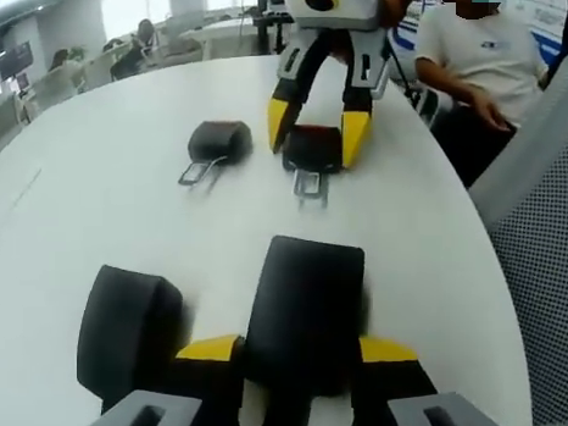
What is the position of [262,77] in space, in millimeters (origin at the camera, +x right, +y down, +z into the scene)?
(-41, -252, 435)

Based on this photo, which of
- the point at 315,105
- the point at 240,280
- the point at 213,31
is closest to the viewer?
the point at 240,280

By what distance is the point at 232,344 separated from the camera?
94mm

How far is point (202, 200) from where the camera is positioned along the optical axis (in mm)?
201

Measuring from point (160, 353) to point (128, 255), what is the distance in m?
0.089

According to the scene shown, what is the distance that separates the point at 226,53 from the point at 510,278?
2351 mm

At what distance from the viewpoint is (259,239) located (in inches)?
6.78

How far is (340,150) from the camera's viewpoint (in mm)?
210

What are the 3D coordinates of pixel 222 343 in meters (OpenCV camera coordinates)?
(-0.026, 0.053, 0.095)

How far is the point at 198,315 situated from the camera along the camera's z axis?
0.441 ft

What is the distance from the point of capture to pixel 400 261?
0.508ft

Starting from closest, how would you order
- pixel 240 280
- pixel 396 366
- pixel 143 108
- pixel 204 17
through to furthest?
pixel 396 366 → pixel 240 280 → pixel 143 108 → pixel 204 17

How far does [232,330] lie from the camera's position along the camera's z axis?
129mm

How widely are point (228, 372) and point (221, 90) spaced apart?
1.370 feet

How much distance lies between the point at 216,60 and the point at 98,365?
0.716 meters

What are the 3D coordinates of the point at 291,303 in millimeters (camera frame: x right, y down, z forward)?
(3, 39, 106)

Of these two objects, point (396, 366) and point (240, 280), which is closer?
point (396, 366)

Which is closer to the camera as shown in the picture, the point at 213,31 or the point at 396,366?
the point at 396,366

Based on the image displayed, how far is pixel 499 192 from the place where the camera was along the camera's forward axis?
0.177 metres

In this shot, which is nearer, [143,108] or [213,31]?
[143,108]

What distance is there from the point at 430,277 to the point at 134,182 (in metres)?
0.265

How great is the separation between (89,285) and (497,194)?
1.140 ft

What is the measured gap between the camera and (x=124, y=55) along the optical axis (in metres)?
2.785
